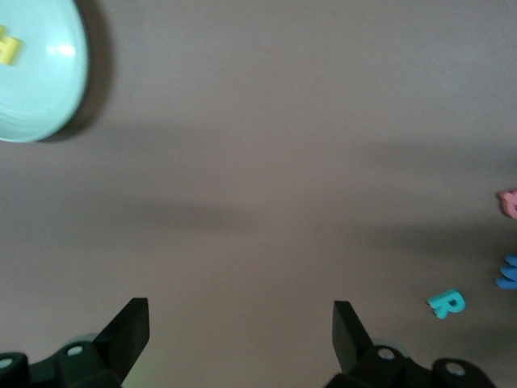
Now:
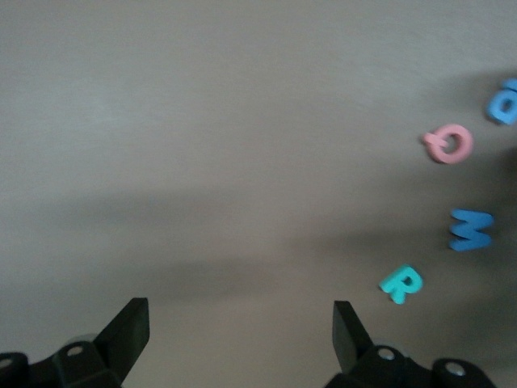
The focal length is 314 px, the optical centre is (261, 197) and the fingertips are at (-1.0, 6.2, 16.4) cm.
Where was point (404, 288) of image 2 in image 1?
[448, 307]
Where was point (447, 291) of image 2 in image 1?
[483, 317]
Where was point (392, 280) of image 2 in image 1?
[439, 300]
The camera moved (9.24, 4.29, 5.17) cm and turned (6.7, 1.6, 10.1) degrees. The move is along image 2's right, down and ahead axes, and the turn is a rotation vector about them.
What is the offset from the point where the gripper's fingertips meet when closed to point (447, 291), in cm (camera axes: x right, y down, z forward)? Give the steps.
Same point in image 1: (483, 317)
Lens distortion: small
Corrected for the turn = (483, 317) rotated by (-6.7, -1.6, -10.1) degrees = (501, 316)
Parallax in x = 501 - 447 = 54 px
Pixels from centre = 501 - 261 = 240 px
Depth = (focal length * move right - pixels from centre * move ahead) / parallax = (314 * 9.24 - 240 * 5.17) / 54 = (2901.36 - 1240.8) / 54 = 1660.56 / 54 = 30.8 cm
Right of the camera ~ 18.5 cm
Down from the camera ~ 9.3 cm
From the fingertips = (right, down, depth) - fingertips = (18.5, 9.3, 30.8) - (-1.0, 6.2, 16.4) = (19.5, 3.1, 14.4) cm
If I closed now, would that point be between the fingertips? no
